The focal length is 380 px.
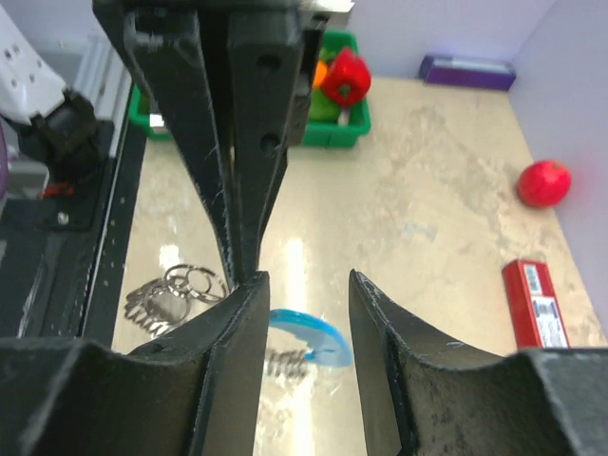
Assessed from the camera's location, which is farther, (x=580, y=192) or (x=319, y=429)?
(x=580, y=192)

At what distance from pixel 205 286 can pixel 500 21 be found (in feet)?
2.355

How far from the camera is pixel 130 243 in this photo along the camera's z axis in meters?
0.522

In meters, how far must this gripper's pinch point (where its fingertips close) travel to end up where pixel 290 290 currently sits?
0.380

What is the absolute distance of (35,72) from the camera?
0.393 meters

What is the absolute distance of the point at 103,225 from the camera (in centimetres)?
53.1

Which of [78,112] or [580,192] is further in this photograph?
[580,192]

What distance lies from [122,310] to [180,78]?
44.1cm

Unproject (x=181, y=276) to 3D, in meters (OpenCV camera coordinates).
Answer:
(-0.178, 0.059, 0.511)

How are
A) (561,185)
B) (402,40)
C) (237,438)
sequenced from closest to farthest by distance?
(237,438) < (561,185) < (402,40)

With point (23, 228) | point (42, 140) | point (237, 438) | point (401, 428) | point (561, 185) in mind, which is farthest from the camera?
point (561, 185)

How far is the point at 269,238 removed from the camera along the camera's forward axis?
1.819ft

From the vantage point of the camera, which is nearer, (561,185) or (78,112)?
(78,112)

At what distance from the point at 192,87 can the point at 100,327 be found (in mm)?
449

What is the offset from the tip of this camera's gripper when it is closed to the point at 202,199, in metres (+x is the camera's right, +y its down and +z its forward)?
(-0.043, -0.032, 0.004)

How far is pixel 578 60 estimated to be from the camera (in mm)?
621

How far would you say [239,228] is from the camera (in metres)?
0.163

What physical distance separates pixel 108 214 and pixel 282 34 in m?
0.519

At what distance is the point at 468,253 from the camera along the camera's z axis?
1.946 ft

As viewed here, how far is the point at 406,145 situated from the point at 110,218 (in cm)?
50.3

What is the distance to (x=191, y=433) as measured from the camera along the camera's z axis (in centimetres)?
6.2

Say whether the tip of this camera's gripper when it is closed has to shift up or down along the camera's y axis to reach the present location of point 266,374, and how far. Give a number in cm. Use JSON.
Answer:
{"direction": "down", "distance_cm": 16.0}

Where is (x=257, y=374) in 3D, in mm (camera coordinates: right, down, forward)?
(-17, 44, 117)

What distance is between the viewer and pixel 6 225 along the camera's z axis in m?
0.499

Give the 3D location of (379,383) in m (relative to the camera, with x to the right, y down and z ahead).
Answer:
(0.015, 0.034, 0.084)

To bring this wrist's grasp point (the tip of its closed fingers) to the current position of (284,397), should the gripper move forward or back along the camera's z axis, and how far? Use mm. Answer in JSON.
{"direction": "forward", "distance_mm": 311}

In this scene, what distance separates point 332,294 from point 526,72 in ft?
1.979
